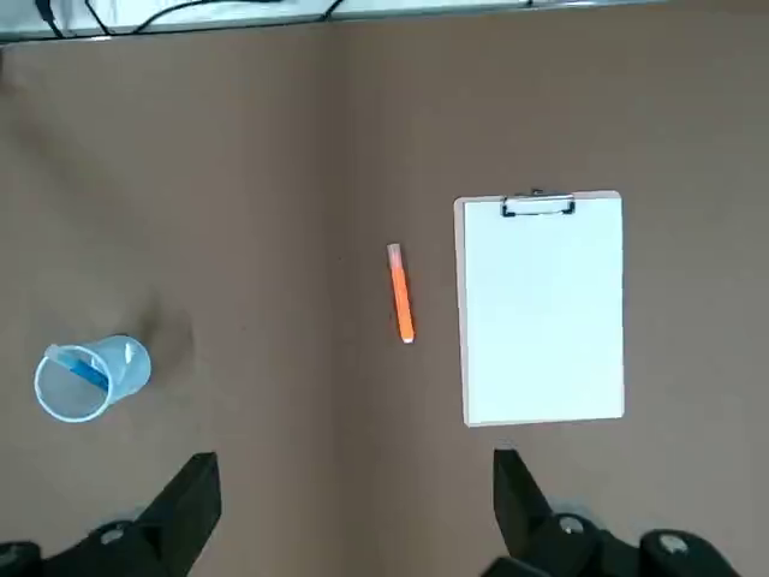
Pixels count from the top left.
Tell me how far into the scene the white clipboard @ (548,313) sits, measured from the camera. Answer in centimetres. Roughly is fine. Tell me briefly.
The z-distance from the camera to the white clipboard @ (548,313) is 63 centimetres.
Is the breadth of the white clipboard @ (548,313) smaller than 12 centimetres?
nope
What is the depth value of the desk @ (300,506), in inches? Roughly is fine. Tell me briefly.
Relative to the camera, the desk @ (300,506) sits at a depth of 25 inches.
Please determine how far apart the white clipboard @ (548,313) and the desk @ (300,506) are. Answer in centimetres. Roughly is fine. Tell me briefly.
The white clipboard @ (548,313) and the desk @ (300,506) are 43 centimetres apart.
